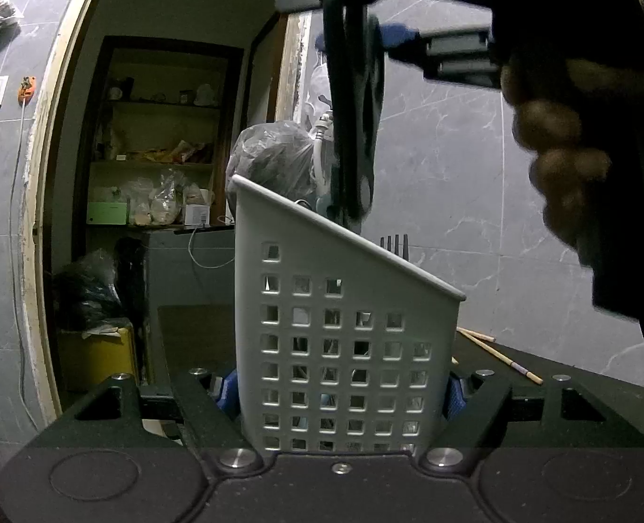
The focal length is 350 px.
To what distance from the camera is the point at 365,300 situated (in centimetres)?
11.0

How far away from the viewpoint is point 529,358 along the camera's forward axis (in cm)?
43.7

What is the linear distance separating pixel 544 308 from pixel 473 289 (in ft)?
0.47

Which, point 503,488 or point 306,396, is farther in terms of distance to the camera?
point 306,396

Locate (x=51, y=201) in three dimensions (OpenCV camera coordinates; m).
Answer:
(-0.785, -0.177, 0.784)

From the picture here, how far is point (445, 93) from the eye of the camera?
0.61 meters

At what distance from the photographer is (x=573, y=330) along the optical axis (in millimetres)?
396

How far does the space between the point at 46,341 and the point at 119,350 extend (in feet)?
2.56

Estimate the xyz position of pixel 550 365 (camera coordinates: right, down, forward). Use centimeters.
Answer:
(32.0, 14.5, 40.2)

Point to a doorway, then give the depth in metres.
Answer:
(164, 134), 1.912 metres

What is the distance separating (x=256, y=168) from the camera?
768mm

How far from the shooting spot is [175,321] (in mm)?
551

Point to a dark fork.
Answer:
(395, 249)

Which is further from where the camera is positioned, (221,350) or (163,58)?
(163,58)

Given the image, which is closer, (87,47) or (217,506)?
(217,506)

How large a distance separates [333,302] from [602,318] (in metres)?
0.45

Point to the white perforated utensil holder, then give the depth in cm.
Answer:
(338, 323), 11.3 cm

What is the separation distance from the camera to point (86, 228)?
1.71m

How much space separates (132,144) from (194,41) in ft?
2.53

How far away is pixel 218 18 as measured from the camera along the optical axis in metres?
1.85

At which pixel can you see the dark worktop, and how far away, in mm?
(625, 400), 262 mm
